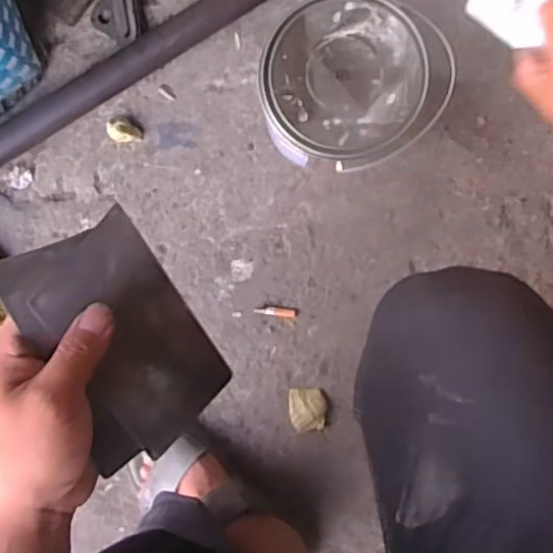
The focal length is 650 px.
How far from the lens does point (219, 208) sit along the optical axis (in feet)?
2.514

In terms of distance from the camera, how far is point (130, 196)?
0.771 m

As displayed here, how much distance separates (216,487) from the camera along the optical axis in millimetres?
730

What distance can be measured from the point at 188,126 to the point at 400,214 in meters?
0.272

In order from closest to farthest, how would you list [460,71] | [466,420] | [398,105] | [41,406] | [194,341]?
[41,406] → [194,341] → [466,420] → [398,105] → [460,71]

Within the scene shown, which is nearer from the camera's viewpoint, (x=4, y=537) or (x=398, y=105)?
(x=4, y=537)

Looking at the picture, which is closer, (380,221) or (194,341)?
(194,341)

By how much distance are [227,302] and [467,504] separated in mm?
393

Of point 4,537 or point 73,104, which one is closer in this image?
point 4,537

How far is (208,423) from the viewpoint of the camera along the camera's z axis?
0.784 metres

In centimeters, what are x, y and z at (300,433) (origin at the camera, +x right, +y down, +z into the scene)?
(2.7, 18.2, 77.5)

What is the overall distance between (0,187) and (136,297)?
0.495 metres

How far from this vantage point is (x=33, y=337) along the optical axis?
1.113 ft

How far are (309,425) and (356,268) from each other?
0.191m

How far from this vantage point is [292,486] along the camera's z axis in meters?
0.803

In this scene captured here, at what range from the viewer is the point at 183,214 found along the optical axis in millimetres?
771

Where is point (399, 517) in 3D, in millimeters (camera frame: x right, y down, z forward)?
(87, 172, 484)

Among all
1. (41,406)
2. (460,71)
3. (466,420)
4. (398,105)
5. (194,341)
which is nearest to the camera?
(41,406)

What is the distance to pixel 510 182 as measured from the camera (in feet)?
2.514

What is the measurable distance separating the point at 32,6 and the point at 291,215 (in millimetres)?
410

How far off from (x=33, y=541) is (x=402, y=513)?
10.34 inches

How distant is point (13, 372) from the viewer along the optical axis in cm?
32.4

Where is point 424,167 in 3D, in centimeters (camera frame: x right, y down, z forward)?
(16.9, -12.5, 74.4)
